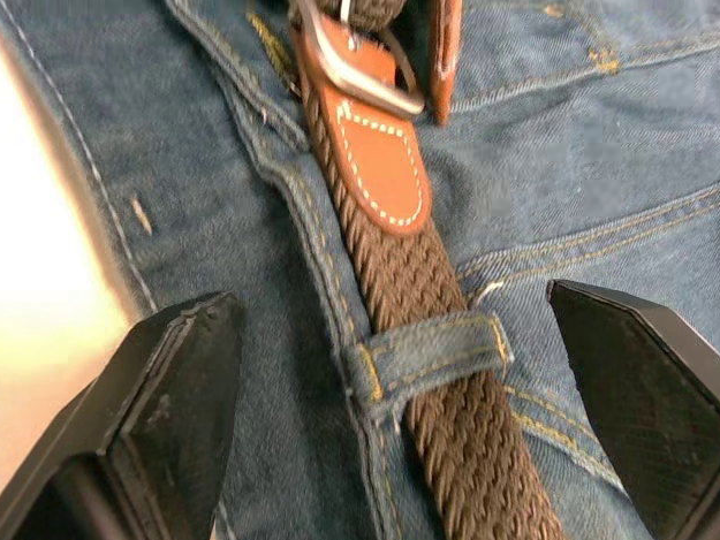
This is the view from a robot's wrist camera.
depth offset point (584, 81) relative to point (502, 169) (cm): 4
